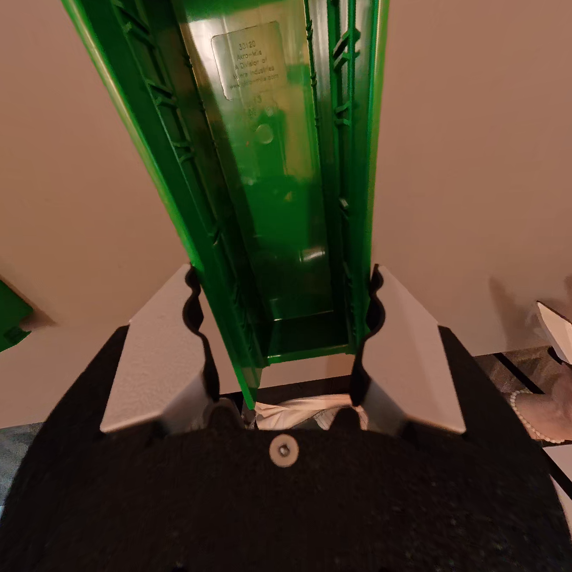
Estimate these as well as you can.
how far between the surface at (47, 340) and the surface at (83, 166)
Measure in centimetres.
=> 27.2 centimetres
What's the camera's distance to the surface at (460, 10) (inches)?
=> 7.4 inches
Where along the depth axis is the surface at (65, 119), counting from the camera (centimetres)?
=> 21.5 centimetres
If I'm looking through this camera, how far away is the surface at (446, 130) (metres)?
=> 0.230 metres
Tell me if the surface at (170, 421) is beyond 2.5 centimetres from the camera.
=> Yes
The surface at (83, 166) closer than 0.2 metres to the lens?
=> No
